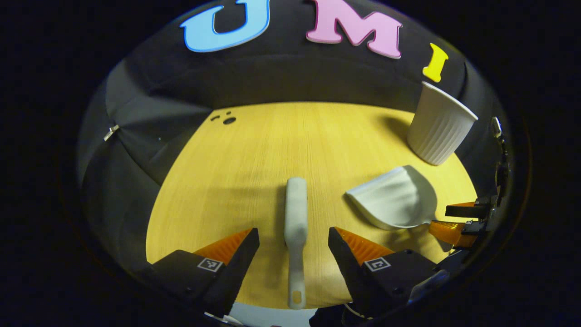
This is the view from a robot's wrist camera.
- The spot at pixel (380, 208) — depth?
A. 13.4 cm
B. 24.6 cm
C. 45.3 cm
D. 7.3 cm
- B
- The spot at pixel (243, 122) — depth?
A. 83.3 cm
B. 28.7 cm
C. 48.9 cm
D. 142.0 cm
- C
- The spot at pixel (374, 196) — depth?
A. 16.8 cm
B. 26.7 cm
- B
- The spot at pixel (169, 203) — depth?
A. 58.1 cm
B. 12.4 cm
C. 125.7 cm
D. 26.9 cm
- D
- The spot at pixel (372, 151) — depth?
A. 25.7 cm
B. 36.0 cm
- B
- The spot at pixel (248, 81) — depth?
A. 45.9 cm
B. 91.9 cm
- A
